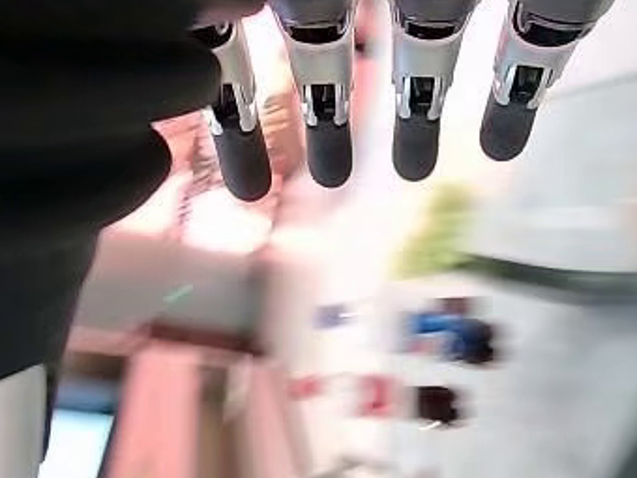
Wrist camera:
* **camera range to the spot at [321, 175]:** 20.3 cm
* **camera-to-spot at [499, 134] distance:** 18.9 cm
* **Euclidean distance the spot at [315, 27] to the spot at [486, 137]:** 8.0 cm
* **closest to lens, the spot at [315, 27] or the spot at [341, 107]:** The spot at [315, 27]
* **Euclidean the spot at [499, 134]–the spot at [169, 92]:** 14.7 cm
